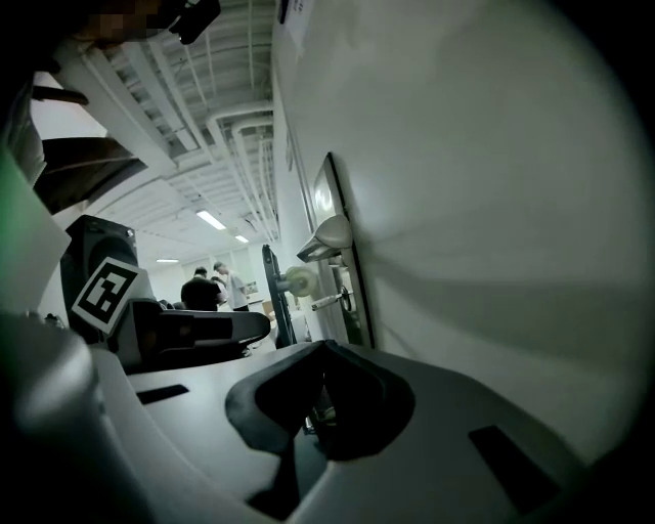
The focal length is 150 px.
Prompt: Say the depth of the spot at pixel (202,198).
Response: 213 cm

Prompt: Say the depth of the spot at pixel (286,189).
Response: 94 cm

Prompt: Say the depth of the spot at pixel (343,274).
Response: 21 cm

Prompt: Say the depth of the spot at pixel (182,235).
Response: 265 cm

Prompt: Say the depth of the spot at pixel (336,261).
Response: 22 cm

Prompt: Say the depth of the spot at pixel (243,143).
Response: 113 cm

